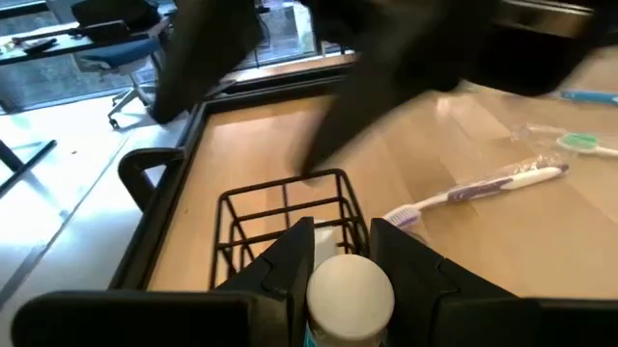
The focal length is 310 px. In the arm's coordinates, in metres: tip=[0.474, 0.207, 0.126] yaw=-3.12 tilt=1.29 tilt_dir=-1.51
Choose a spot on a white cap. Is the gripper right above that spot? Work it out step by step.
White cap: at (351, 295)
Spot straight below the gripper: (340, 230)
Offset right in the image ≈ 0.001 m
Offset up in the image ≈ -0.031 m
Image right, in the arm's axes = (cos(yaw), sin(yaw)) = (cos(-3.12), sin(-3.12)) = (-1.000, -0.022)
Image up, in the arm's axes = (-sin(yaw), cos(yaw)) = (0.022, -1.000)
Move = offset right × image right + offset up × image up = 0.001 × (-1.000, -0.022) + (-0.031) × (0.022, -1.000) = (-0.002, 0.031) m
Target = tip + move = (0.474, 0.207) + (-0.002, 0.031) = (0.472, 0.238) m
Distance to move = √((-0.002)² + 0.031²) = 0.031 m
Lined up (within 0.02 m)? 0.031 ≥ 0.02, so no
